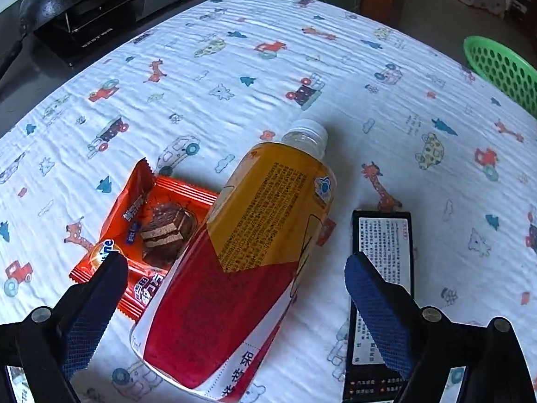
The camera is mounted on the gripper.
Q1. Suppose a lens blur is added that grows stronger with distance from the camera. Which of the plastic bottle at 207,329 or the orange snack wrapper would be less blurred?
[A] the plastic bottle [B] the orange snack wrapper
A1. A

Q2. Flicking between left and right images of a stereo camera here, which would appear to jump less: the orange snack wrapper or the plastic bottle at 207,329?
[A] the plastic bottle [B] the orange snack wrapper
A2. B

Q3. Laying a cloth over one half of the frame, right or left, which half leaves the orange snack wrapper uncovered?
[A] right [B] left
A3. A

